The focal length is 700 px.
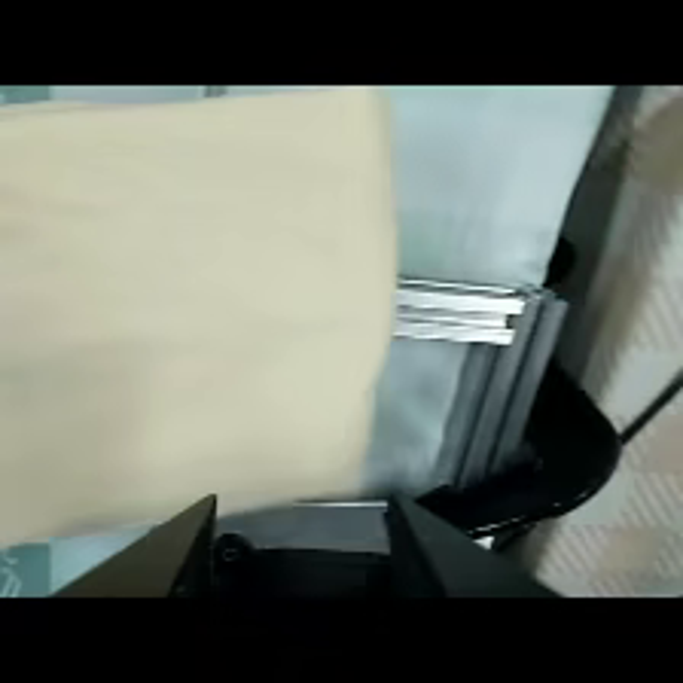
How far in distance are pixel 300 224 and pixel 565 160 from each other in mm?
132

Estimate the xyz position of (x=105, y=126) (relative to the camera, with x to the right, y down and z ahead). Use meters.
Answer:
(-0.080, -0.106, 0.292)

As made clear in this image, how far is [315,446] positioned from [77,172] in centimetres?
17.3

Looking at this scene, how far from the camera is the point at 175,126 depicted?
0.295 metres

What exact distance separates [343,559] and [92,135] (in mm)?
254

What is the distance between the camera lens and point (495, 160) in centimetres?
32.9

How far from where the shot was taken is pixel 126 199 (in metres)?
0.302

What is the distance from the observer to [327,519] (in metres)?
0.388

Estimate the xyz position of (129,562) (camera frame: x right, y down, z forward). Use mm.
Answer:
(-35, 38, 145)

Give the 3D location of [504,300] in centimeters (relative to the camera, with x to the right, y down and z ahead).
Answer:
(10.4, -4.0, 35.1)

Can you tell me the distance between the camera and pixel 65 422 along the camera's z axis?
33.6cm

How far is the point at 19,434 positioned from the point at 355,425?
16.5cm

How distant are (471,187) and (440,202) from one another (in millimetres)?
16

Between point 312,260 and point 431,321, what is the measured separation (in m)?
0.071

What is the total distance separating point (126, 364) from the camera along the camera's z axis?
1.081 feet

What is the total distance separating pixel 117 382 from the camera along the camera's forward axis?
13.08 inches

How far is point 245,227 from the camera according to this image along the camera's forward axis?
0.314 metres

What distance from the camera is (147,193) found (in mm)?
303
